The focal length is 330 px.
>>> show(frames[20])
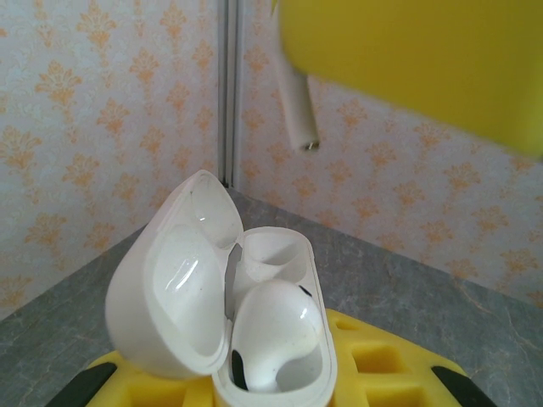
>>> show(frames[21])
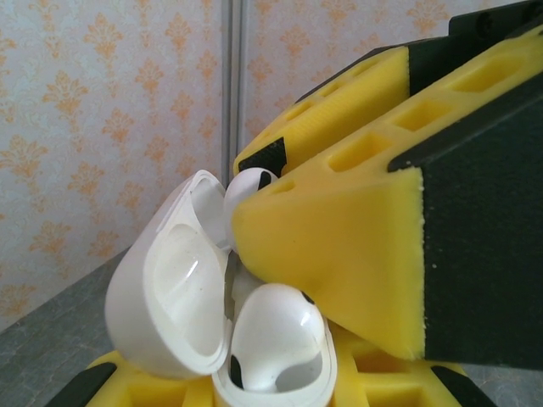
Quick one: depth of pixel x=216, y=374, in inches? 2.2 in or so.
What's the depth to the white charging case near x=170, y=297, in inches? It's roughly 2.1 in from the lens.
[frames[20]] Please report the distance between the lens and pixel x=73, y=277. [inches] About 20.6 in.
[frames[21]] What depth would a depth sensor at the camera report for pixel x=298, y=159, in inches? It's 3.9 in away.
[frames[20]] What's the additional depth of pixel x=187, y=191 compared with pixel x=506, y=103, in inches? Depth difference is 1.4 in.
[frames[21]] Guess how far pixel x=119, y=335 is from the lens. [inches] 2.0 in or so.
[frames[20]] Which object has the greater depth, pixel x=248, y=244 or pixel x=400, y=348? The farther one is pixel x=248, y=244.
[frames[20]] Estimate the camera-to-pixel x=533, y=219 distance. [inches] Close to 21.7 in.
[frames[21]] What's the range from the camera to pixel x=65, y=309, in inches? Close to 19.1 in.
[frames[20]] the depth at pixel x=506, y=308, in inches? It's roughly 21.5 in from the lens.
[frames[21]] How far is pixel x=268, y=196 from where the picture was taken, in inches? Somewhere near 2.5 in.
